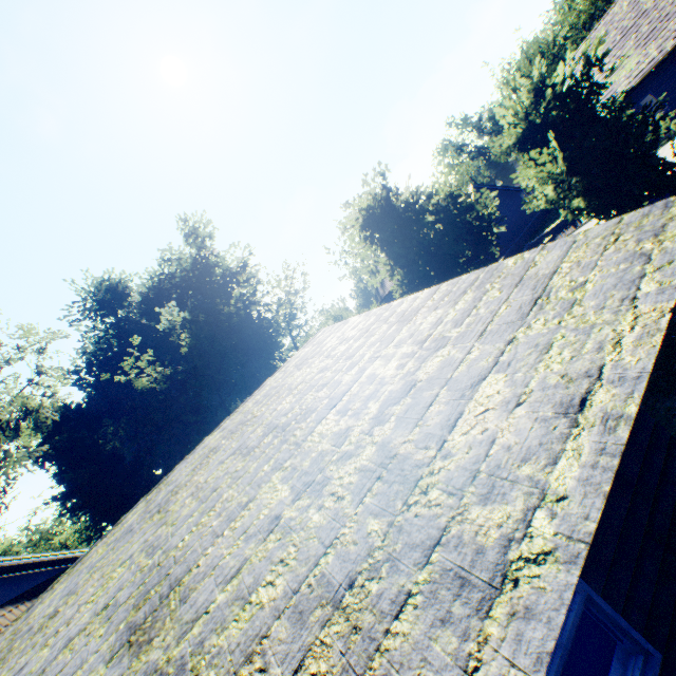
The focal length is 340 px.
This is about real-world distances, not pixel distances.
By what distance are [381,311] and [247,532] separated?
14.8ft

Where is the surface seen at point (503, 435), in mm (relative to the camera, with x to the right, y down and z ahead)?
(1008, 596, 2061)

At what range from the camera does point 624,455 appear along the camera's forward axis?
11.7 ft

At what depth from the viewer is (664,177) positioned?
7949mm

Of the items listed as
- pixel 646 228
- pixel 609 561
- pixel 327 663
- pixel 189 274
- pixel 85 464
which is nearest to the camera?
pixel 327 663

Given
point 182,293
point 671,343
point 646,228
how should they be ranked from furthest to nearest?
point 182,293 > point 671,343 > point 646,228

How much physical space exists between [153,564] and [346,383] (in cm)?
311

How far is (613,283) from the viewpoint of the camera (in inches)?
101

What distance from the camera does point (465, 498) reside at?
188cm

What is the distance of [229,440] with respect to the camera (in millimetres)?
6203

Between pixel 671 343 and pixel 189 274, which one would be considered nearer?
pixel 671 343

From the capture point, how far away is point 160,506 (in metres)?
5.73

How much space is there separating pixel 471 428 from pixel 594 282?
1629mm

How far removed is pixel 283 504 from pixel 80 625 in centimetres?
314

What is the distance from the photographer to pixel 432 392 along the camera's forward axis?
2988 mm

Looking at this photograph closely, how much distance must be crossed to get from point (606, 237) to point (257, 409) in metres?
5.99

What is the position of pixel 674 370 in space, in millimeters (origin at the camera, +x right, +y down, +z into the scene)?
(6361, 609, 6391)

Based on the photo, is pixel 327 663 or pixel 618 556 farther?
pixel 618 556

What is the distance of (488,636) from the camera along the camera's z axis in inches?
51.4

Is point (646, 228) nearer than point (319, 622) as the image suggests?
No

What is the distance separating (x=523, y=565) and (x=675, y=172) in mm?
10518

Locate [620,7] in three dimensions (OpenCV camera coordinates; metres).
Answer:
(17.70, -20.68, 21.17)

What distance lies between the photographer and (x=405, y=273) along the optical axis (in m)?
12.7
